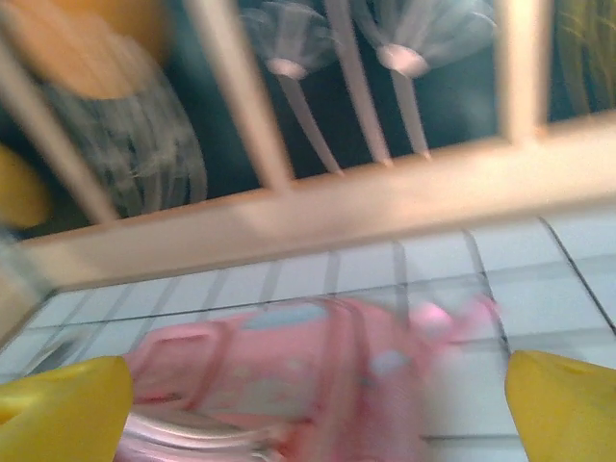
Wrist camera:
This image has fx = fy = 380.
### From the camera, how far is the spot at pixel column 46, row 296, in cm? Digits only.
82.4

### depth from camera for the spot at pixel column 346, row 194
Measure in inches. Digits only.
23.2

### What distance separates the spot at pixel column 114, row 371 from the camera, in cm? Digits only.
8.7

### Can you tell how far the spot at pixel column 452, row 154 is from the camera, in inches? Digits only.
20.8

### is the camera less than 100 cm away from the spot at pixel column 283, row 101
Yes.

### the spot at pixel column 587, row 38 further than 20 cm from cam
Yes.

